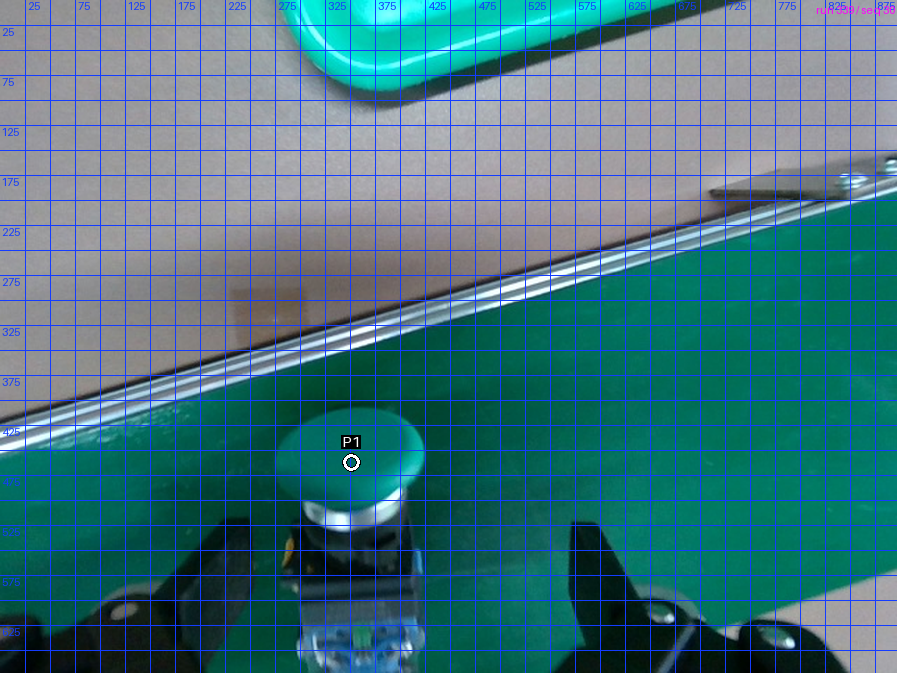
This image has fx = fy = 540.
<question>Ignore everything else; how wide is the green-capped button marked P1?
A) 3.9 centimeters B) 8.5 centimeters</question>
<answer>A)</answer>
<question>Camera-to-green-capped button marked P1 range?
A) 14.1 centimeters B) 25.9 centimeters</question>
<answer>A)</answer>
